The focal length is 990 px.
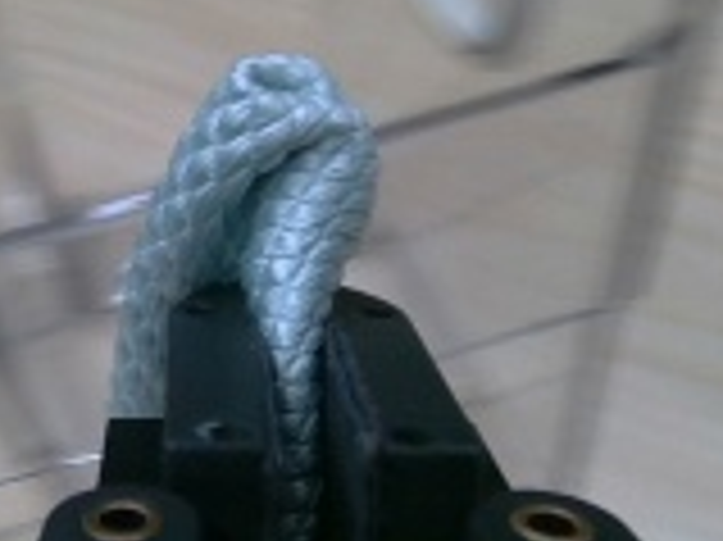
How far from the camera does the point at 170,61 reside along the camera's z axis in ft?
1.096

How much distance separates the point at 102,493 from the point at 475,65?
0.270 m

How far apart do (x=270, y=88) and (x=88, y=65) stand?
0.254 metres

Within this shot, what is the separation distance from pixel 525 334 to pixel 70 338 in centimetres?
11.3

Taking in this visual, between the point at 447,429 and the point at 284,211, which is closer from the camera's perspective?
the point at 447,429

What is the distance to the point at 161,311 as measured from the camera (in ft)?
0.341

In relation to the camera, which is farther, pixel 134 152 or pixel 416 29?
pixel 416 29

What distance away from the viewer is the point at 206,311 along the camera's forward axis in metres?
0.097

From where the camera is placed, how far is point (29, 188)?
29.1 cm

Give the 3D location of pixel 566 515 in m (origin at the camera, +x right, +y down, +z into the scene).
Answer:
(0.014, 0.017, 0.073)

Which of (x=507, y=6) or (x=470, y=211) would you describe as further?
(x=507, y=6)

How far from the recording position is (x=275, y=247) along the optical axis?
9.9 centimetres

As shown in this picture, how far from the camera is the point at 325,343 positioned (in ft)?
0.316

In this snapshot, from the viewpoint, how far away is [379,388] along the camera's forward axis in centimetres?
8.4

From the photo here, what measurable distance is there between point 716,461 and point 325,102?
155 mm

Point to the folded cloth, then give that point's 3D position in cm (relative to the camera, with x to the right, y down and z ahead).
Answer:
(252, 202), at (-1.2, -0.7, 10.4)

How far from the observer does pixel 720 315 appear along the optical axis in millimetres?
248

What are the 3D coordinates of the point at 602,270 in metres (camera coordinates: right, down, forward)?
(0.058, 0.000, 0.259)
